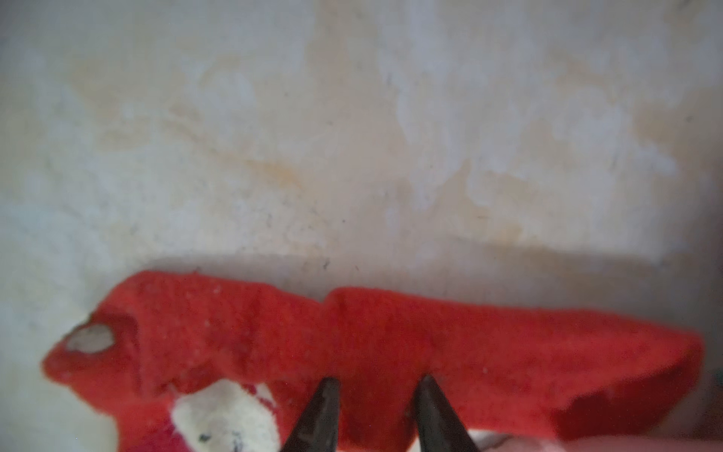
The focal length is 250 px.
> Say the depth of pixel (147, 52). Write numbers in words.
seven centimetres
> camera to pixel (478, 81) distance pls
Write numbers in words.
seven centimetres
> Is the red sock located at (234, 325) out past 4 centimetres from the camera?
yes
> Estimate the distance between the camera and pixel (418, 79). Write numbers in words.
seven centimetres
> What's the depth of pixel (394, 223) in this frame? Write numbers in words.
eight centimetres
